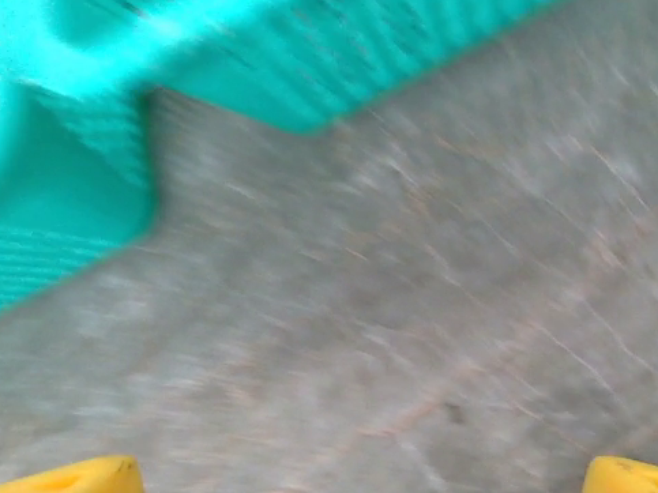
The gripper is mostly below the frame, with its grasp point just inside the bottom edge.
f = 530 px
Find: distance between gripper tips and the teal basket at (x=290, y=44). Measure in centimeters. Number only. 13
